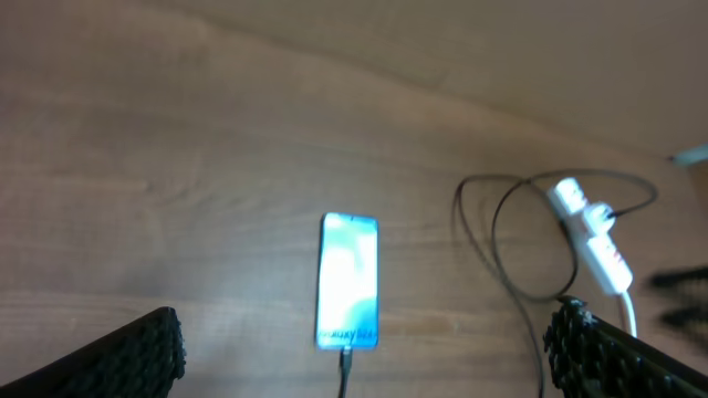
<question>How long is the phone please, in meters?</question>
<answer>0.159 meters</answer>
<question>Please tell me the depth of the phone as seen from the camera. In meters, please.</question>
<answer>0.433 meters</answer>
